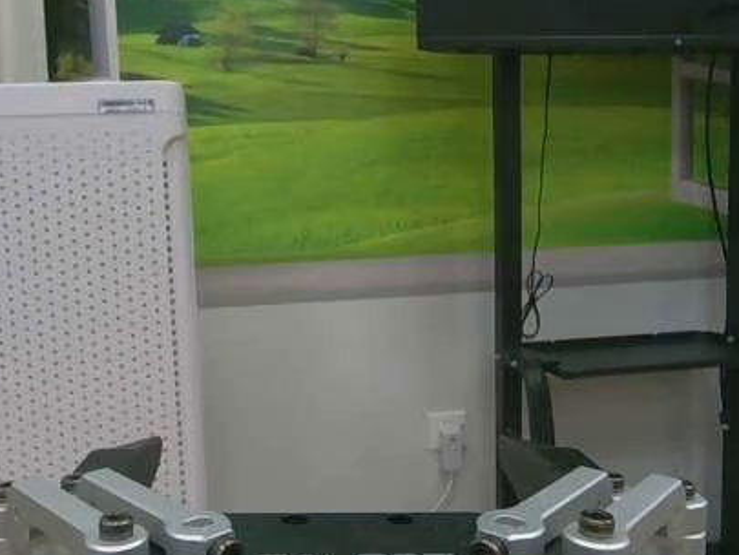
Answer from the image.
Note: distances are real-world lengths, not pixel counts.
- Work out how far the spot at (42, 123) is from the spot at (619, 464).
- Approximately 1.41 meters.
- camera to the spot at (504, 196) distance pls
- Approximately 1.43 meters.
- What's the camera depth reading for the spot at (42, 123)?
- Approximately 0.88 meters.
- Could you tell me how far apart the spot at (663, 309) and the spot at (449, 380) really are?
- Approximately 0.51 meters.
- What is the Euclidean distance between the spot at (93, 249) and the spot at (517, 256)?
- Approximately 0.84 meters.
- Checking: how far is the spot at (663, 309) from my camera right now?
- Approximately 1.67 meters.
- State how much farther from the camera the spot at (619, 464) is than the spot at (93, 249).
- Approximately 0.78 meters.
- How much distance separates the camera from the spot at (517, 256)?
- Approximately 1.44 meters.
